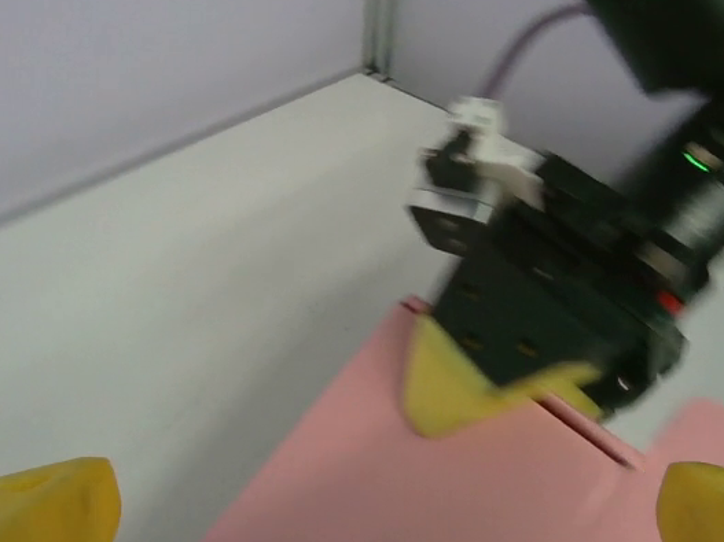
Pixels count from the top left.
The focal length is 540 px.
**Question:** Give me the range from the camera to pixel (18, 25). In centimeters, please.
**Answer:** 44.0 cm.

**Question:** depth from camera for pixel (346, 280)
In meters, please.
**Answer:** 0.446 m.

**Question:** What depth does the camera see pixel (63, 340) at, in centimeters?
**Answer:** 38.7 cm.

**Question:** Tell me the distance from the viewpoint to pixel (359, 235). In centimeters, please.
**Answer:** 48.9 cm.

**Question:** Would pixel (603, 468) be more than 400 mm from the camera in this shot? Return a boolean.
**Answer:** False

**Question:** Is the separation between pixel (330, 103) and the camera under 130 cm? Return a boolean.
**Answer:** True

